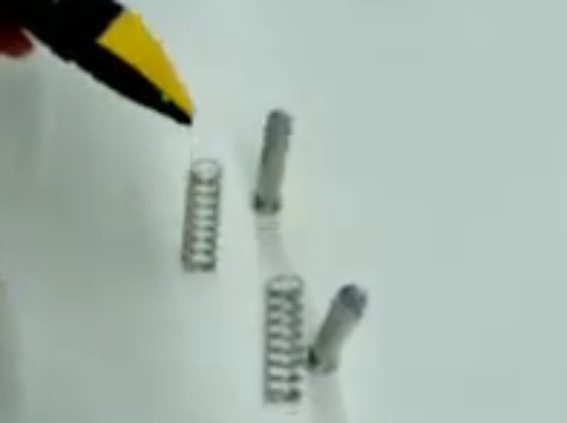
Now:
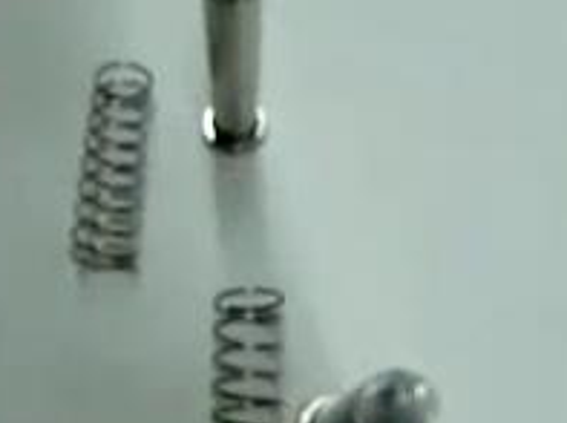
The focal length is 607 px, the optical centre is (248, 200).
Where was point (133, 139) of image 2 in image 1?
[213, 201]
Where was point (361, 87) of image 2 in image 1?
[340, 178]
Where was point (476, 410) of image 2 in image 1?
[403, 349]
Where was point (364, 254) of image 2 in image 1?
[340, 266]
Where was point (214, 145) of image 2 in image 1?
[259, 206]
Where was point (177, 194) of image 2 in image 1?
[239, 232]
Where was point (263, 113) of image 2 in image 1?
[285, 190]
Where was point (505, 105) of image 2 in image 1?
[424, 188]
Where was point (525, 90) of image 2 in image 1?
[438, 180]
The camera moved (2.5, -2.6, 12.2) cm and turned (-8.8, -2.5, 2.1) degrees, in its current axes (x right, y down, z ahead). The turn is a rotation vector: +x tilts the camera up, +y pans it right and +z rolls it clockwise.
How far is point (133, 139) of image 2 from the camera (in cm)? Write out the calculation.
In image 1: (213, 201)
Lens distortion: small
Without the rotation = (213, 201) rotated by (8.8, 2.5, -2.1) degrees = (238, 108)
Disparity in x = 238 − 133 = 105 px
Pixels from centre = 238 − 248 = -10 px
Depth = (focal length × move right − pixels from centre × move ahead) / disparity = (607 × 2.5 − (-10) × 12.2) / 105 = (1517.5 − (-122)) / 105 = 1639.5 / 105 = 15.6 cm
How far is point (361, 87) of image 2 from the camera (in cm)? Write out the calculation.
In image 1: (340, 178)
Lens distortion: small
Without the rotation = (340, 178) rotated by (8.8, 2.5, -2.1) degrees = (367, 79)
Disparity in y = 79 − 87 = -8 px, too small to triangulate
Depth ≈ 16.5 cm
